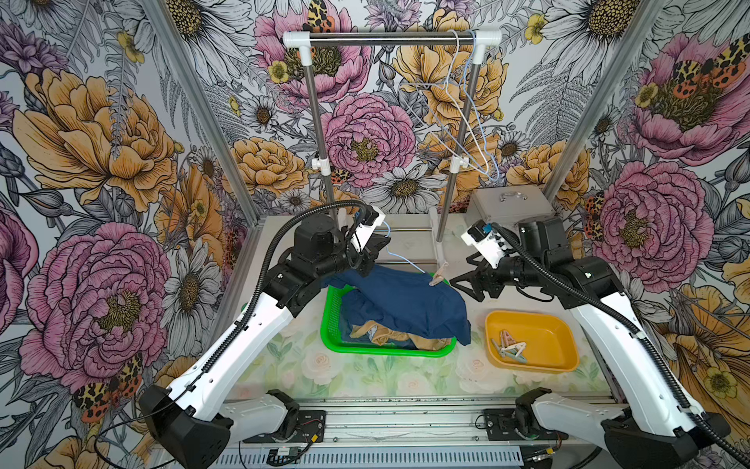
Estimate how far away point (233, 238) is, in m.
1.129
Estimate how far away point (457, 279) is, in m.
0.620
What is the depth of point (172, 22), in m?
0.753
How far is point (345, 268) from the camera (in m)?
0.586
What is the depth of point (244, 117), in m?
0.951
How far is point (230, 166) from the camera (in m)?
1.049
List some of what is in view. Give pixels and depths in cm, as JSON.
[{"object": "pink clothespin on blue shirt", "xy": [507, 339], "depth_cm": 88.7}, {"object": "tan t-shirt", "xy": [379, 335], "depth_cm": 80.4}, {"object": "metal clothes rack", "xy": [304, 39], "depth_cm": 59.0}]
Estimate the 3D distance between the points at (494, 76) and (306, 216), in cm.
76.3
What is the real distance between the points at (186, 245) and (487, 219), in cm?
94.2
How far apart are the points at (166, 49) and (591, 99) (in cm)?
121.0
